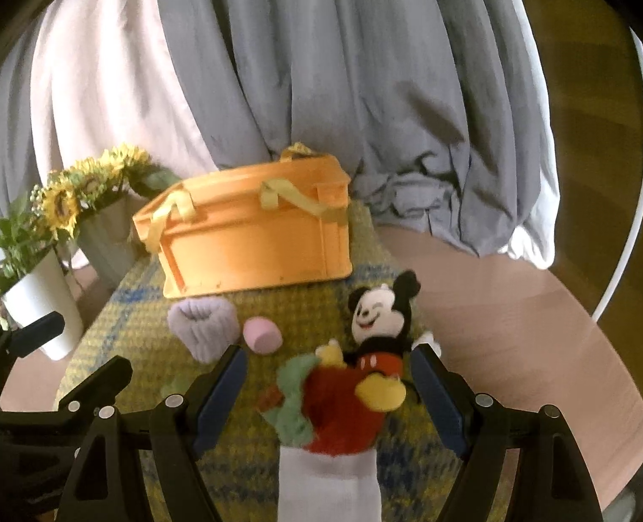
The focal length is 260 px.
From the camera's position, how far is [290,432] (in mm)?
143

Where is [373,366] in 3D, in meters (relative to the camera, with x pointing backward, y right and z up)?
(-0.198, 0.043, -0.086)

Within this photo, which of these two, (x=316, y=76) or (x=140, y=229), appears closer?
(x=140, y=229)

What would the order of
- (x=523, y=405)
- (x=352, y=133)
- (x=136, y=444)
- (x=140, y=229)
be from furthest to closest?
1. (x=352, y=133)
2. (x=140, y=229)
3. (x=523, y=405)
4. (x=136, y=444)

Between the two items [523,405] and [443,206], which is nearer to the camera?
[523,405]

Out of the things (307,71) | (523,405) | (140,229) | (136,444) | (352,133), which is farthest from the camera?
(352,133)

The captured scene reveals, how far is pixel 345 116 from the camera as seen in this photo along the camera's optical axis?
41.5 cm

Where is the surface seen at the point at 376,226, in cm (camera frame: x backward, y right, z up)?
(-51.6, 11.1, 6.9)

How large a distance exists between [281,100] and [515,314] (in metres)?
0.514

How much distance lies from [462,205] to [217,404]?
48.7 centimetres

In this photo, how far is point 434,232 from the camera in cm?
46.7

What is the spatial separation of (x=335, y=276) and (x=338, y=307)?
50mm

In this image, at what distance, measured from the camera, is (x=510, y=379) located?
0.655ft

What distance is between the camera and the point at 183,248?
0.314m

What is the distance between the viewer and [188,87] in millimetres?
380

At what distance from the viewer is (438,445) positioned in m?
0.156

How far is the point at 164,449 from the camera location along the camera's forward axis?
46 mm

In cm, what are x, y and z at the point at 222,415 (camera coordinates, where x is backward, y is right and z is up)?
(-7.8, -3.7, -5.5)

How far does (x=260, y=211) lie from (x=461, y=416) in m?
0.280

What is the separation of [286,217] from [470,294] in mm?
270

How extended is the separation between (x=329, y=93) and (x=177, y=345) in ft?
1.463

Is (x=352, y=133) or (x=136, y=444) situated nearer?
(x=136, y=444)

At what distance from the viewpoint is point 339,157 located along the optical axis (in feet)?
1.527
